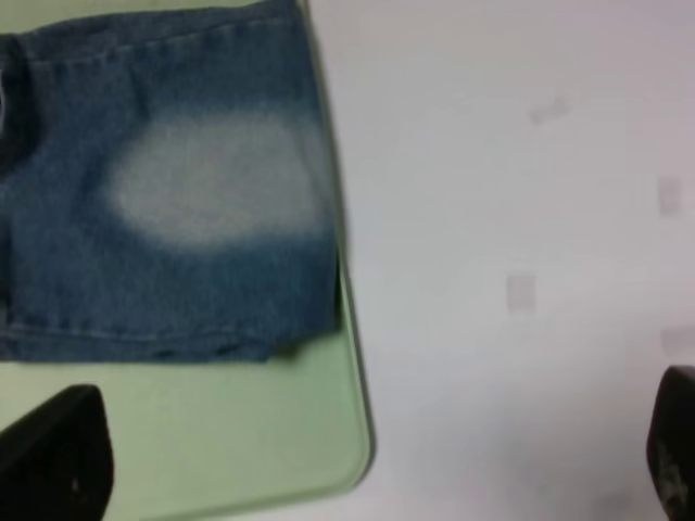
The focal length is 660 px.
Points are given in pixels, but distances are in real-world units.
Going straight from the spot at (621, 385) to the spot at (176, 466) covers 25.1 centimeters.
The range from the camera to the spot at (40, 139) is 39.1 centimeters.
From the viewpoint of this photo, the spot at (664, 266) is 38.5 centimeters away.
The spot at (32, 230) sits 37.8 centimeters from the camera.
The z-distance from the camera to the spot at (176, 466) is 36.3 centimeters.
